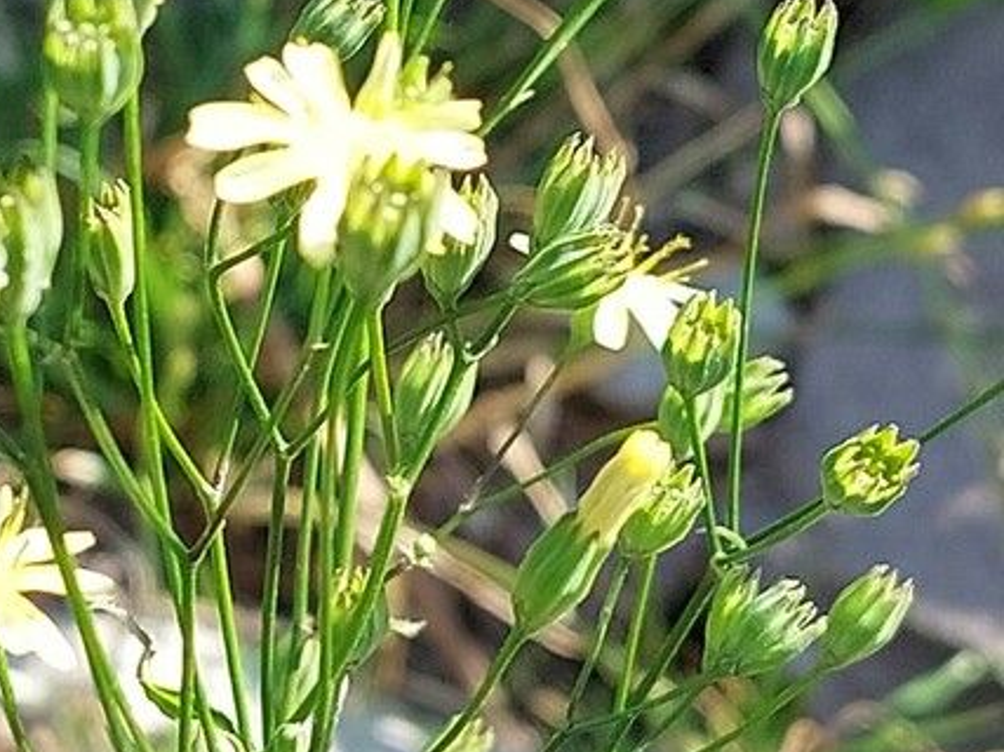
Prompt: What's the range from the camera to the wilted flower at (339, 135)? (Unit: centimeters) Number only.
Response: 18.6

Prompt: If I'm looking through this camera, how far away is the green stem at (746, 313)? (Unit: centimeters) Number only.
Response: 20.2

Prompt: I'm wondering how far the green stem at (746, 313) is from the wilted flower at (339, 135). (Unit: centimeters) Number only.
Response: 3.0

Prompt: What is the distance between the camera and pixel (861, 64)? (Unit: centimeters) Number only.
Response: 47.1

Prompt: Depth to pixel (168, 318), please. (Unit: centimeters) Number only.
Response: 40.3

